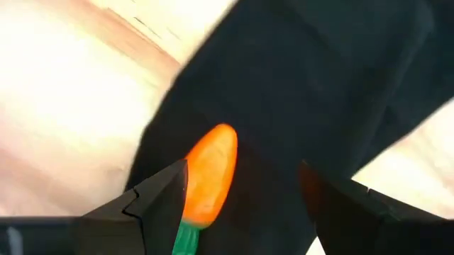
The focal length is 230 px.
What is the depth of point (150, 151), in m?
0.17
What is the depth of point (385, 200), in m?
0.07
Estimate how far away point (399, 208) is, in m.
0.06
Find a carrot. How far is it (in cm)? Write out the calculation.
Position in the image: (209, 173)
Opposite edges: (207, 226), (212, 128)
Size in pixels = sqrt((212 - 207)^2 + (226 - 128)^2) = 98 px
Real size ≈ 6.5 cm
Distance = focal length * real size / size in pixels = 230 * 6.5 / 98 = 15.3 cm
